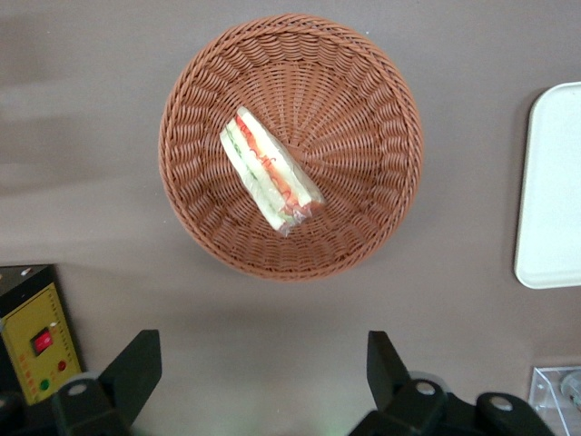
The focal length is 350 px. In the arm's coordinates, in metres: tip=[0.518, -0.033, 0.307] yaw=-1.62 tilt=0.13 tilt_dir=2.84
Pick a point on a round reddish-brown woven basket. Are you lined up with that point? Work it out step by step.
Round reddish-brown woven basket: pixel (359, 136)
Where the gripper would land: (284, 225)
Error right in the image ≈ 0.085 m
Error up in the image ≈ 0.074 m
Image right, in the arm's axes = (cos(yaw), sin(yaw)) = (cos(-1.62), sin(-1.62)) = (-0.049, -0.999)
Image up, in the arm's axes = (-sin(yaw), cos(yaw)) = (0.999, -0.049)
Move = error right × image right + error up × image up = 0.085 × (-0.049, -0.999) + 0.074 × (0.999, -0.049) = (0.070, -0.089) m
New position = tip + move = (0.518, -0.033) + (0.070, -0.089) = (0.588, -0.122) m
Distance to move = √(0.070² + (-0.089)²) = 0.113 m
Lined up (within 0.02 m)? 0.113 ≥ 0.02, so no
